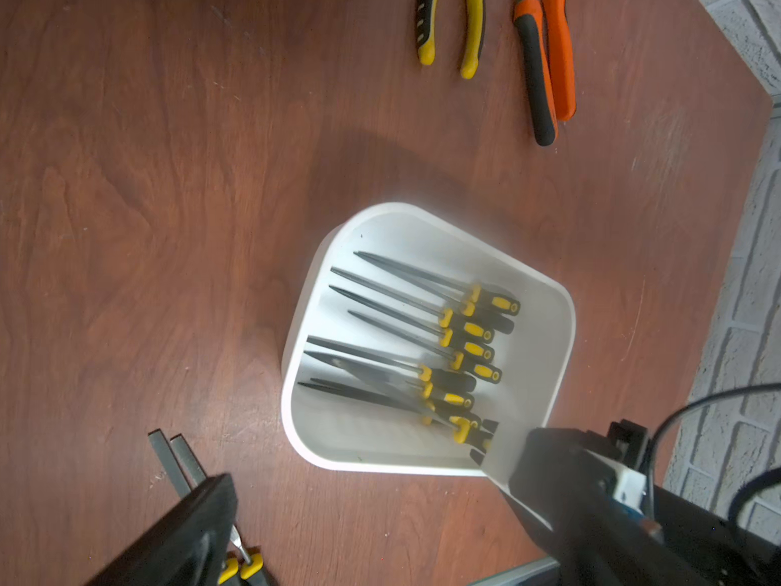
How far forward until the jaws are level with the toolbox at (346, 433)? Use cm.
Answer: 11.8 cm
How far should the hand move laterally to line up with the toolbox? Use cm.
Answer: left by 3.5 cm
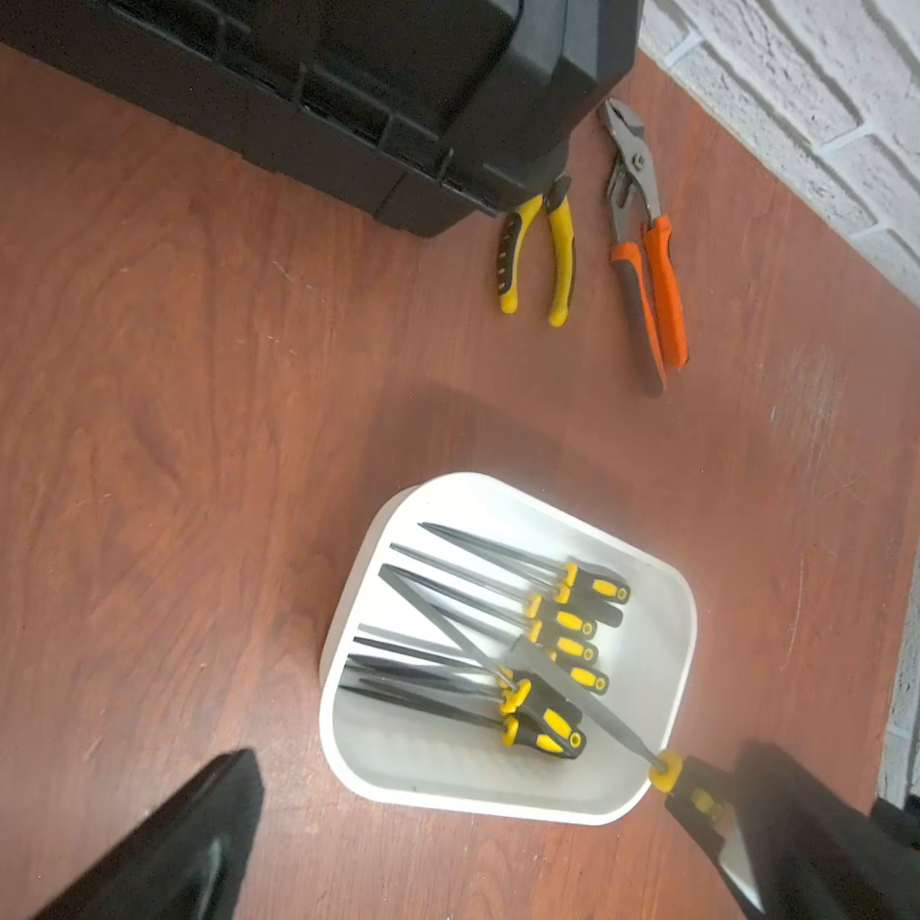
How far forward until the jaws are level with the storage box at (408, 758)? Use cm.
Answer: 13.5 cm
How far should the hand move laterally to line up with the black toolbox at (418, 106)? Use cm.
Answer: left by 3.2 cm
